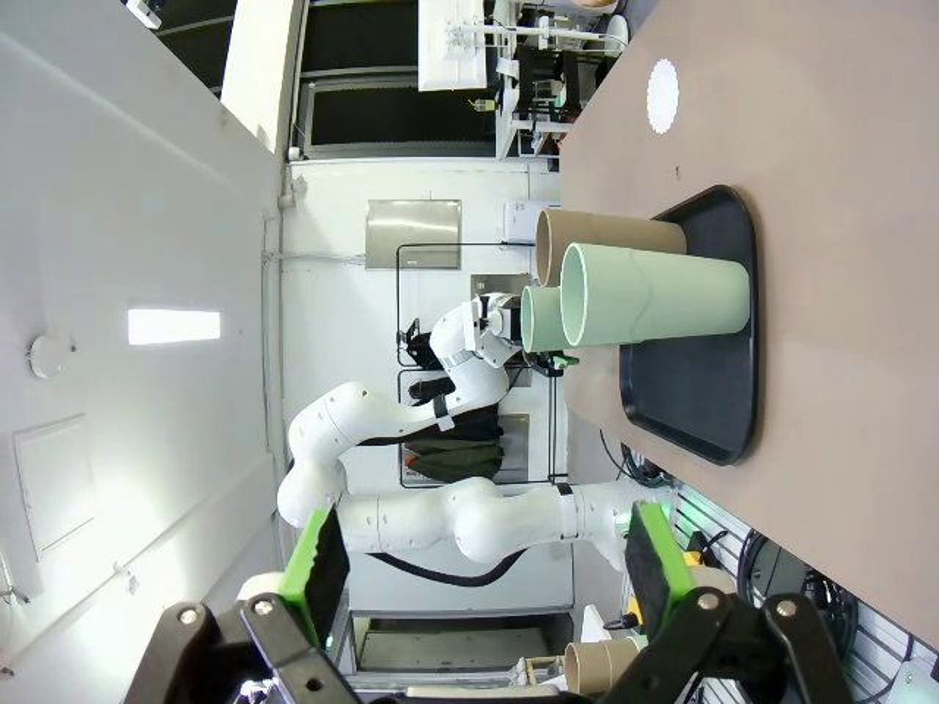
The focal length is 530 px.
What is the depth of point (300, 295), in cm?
450.8
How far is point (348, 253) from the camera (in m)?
4.475
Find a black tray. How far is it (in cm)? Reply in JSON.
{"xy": [685, 387], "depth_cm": 55.6}
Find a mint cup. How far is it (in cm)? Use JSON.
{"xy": [624, 297], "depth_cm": 39.9}
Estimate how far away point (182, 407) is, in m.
2.805
